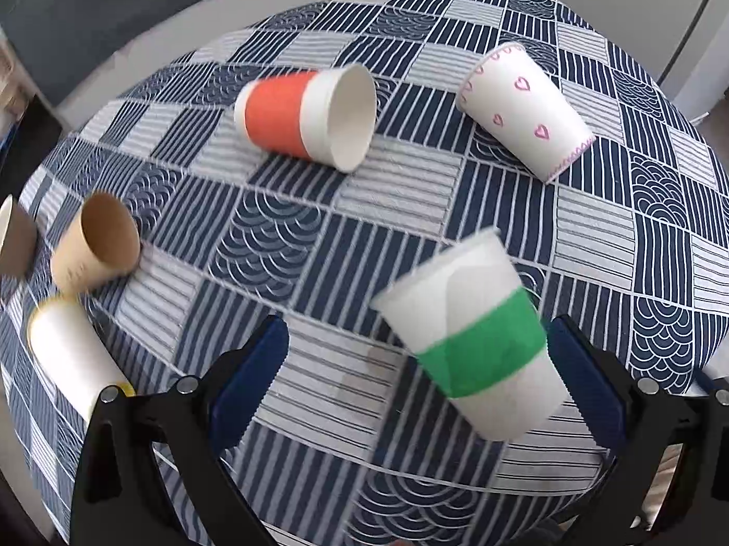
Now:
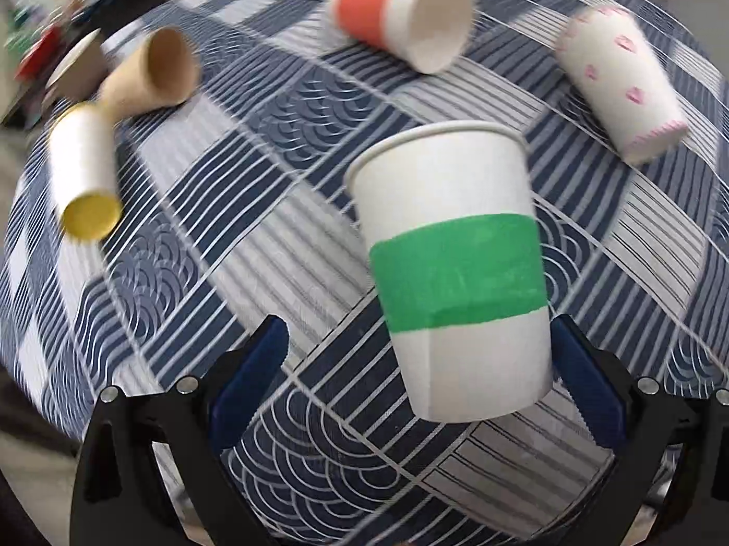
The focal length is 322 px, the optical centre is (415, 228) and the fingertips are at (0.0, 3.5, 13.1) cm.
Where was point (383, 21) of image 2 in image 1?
[302, 133]
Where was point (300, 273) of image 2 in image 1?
[333, 390]
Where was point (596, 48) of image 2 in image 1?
[497, 96]
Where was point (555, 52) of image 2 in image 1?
[456, 99]
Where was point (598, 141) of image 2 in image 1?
[517, 172]
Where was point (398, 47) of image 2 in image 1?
[320, 154]
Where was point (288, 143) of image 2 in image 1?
[259, 279]
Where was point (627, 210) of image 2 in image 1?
[560, 226]
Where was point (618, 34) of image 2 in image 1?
[515, 77]
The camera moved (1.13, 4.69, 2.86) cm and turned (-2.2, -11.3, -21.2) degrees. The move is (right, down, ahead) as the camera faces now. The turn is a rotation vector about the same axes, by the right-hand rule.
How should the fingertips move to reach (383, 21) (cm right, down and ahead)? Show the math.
Same point in image 1: (302, 133)
Lens distortion: too large to triangulate
Estimated depth ~ 16.2 cm
Right of the camera ~ -1.9 cm
Down from the camera ~ -12.3 cm
Offset = (right, down, depth) - fingertips = (-1.9, -12.3, 16.2) - (0.0, 3.5, 13.1) = (-1.9, -15.8, 3.1) cm
Between the fingers? no
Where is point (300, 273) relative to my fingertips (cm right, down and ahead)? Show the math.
Same point in image 1: (333, 390)
Lens distortion: too large to triangulate
Estimated depth ~ 14.9 cm
Right of the camera ~ -5.6 cm
Down from the camera ~ 2.2 cm
Offset = (right, down, depth) - fingertips = (-5.6, 2.2, 14.9) - (0.0, 3.5, 13.1) = (-5.6, -1.3, 1.8) cm
Between the fingers? no
